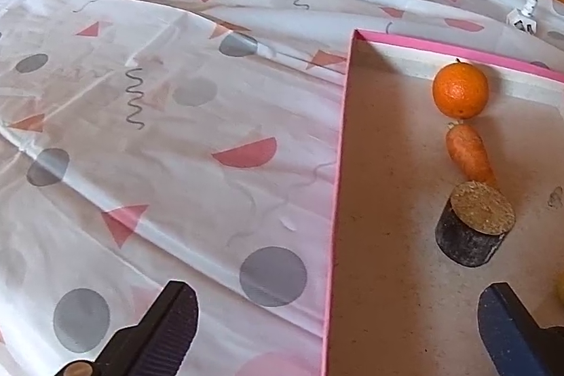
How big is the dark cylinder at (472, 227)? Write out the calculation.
True size ~ 4.2 cm
Endpoints: (455, 262), (493, 187)
Size in the image = sqrt((493 - 455)**2 + (262 - 187)**2) = 84 px
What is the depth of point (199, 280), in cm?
17.8
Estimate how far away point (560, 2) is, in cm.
44.2
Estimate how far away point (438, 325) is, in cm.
17.7
